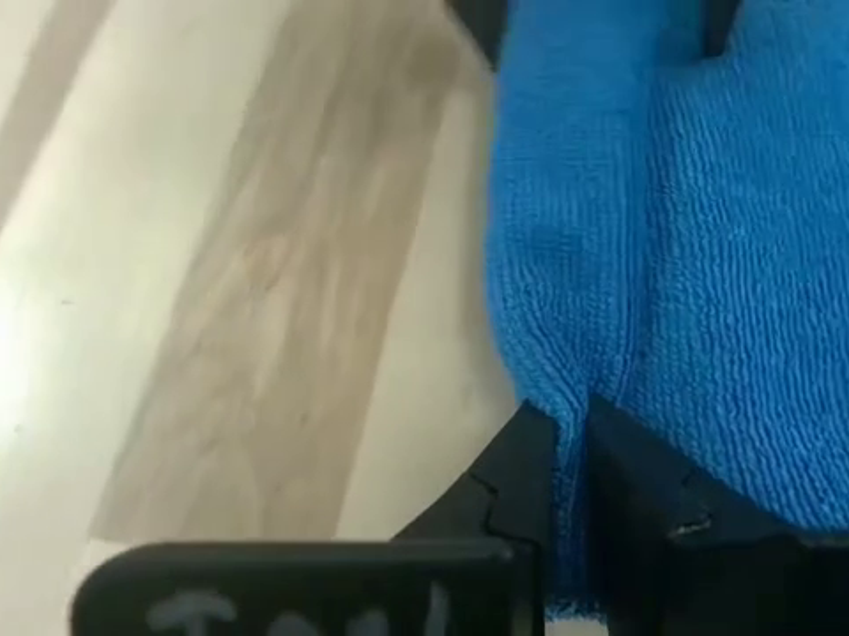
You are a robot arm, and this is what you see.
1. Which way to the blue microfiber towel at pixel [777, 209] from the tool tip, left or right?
Right
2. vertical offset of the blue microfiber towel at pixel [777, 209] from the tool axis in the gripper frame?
Up 0.038 meters
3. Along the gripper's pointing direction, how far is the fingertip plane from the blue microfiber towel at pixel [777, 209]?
~0.012 meters
